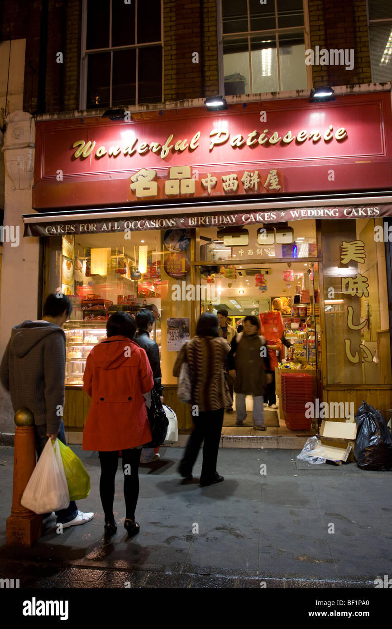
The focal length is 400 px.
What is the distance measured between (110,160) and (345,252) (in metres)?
4.41

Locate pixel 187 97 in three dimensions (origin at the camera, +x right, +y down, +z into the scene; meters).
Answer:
(-0.16, -3.97, 7.30)

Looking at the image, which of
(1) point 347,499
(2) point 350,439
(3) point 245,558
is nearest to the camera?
(3) point 245,558

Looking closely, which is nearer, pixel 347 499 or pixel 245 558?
pixel 245 558

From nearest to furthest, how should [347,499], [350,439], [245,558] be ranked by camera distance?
[245,558] < [347,499] < [350,439]

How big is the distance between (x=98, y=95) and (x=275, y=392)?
7.26 metres

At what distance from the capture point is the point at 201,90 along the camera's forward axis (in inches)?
288

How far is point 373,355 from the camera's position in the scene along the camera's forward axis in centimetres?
660

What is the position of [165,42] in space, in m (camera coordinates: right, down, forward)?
(-0.58, -5.22, 7.64)

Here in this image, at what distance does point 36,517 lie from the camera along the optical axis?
11.9 feet

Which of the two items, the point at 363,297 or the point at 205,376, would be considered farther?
the point at 363,297

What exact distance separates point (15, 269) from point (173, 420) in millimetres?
4089

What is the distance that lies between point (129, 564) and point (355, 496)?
273cm

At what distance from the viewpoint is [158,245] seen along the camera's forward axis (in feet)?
24.9

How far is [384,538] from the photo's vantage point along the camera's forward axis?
11.8 feet

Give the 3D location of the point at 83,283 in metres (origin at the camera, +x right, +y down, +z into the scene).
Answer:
(-2.27, -0.63, 8.06)

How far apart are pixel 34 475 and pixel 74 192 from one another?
5.22 m

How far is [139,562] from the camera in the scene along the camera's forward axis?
125 inches

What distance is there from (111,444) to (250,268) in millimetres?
6235

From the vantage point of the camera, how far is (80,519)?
3.91 meters

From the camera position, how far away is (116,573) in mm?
3039

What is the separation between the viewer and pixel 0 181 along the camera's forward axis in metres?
7.77

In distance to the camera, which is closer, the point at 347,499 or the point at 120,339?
the point at 120,339
